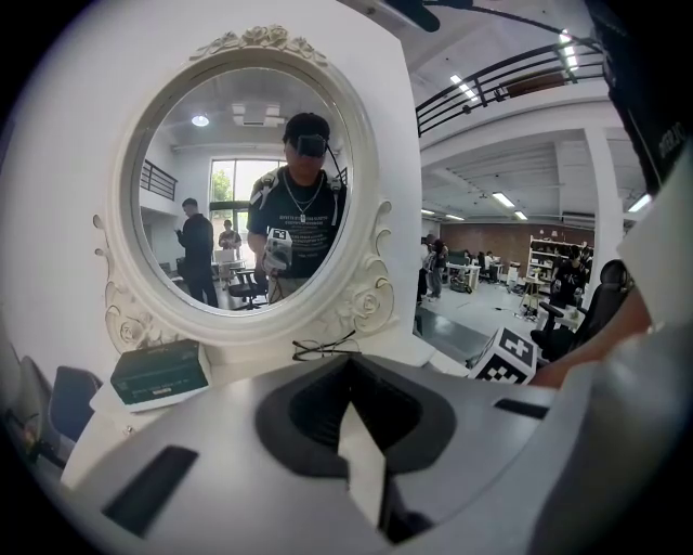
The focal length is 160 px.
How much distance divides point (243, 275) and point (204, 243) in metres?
0.096

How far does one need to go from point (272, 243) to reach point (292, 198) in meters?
0.094

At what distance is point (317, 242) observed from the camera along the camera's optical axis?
321mm

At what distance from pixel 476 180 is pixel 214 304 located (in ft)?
14.495

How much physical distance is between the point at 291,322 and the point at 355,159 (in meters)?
0.357

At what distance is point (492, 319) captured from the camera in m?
2.461

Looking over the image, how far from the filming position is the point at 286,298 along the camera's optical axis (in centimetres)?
31.5

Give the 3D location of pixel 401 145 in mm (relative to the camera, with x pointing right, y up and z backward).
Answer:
(150, 361, -366)

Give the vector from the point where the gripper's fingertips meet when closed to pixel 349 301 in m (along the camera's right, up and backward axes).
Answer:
(-0.002, -0.001, -0.241)

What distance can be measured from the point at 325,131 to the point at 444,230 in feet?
19.623

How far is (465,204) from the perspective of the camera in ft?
12.910

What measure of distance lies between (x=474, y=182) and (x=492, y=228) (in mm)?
2508

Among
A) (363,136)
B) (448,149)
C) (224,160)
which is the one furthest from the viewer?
(448,149)

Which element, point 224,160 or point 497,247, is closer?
point 224,160

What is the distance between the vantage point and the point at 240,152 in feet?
0.745

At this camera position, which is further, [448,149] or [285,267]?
[448,149]

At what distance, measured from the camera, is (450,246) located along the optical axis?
16.107 feet

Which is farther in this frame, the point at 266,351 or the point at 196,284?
the point at 266,351

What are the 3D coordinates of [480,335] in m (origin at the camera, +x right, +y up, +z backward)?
(1.939, -0.852, -1.908)

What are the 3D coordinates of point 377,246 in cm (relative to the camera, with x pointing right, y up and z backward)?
(6.8, 6.7, -35.3)

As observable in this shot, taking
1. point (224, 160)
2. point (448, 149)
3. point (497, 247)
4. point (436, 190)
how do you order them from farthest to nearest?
point (497, 247), point (436, 190), point (448, 149), point (224, 160)

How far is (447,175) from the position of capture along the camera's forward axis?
8.423 ft

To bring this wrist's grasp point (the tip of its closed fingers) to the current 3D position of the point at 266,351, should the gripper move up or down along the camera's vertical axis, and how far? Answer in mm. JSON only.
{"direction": "down", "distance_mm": 101}

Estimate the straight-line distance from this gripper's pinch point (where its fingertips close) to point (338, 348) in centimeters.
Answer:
26.8

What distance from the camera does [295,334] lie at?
1.042 feet

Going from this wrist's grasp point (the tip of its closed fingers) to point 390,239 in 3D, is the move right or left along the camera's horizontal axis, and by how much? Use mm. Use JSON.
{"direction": "right", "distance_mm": 102}

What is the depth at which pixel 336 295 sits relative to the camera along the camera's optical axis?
1.073 ft
